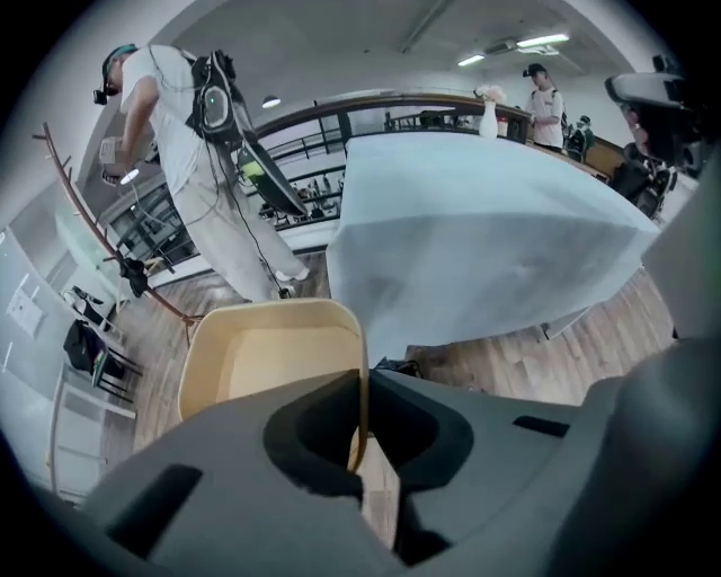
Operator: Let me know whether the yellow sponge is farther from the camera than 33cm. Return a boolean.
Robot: I can't spot any yellow sponge.
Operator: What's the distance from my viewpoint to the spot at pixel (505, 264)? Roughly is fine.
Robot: Approximately 14cm.
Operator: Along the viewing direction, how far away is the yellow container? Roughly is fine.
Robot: 14cm or so.
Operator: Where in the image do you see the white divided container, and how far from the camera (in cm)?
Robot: This image doesn't seem to have a white divided container in it.
